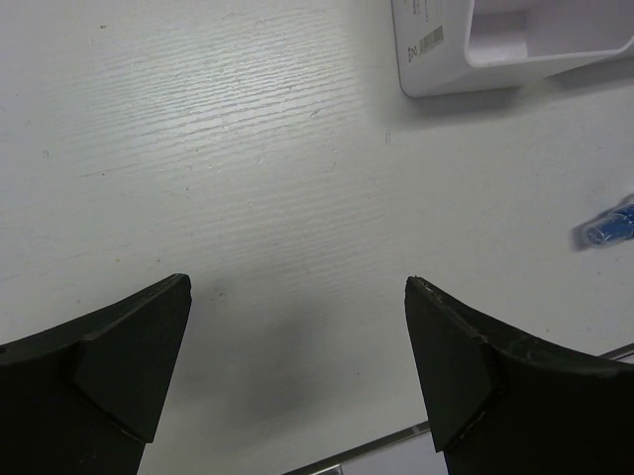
Compare the tray at (446, 59) with the tube at (609, 226): which one is closer to the camera?
a. the tray b. the tube

a

quick q: the spot at (429, 322) farther from cam than the spot at (460, 134)?
a. Yes b. No

b

Work out how far the spot at (335, 377) is from the camera's viewpoint.
a. 53 cm b. 13 cm c. 26 cm

c

Tell me how far it is between the tray at (446, 59) and the tube at (609, 226).
a. 18 cm b. 32 cm

a

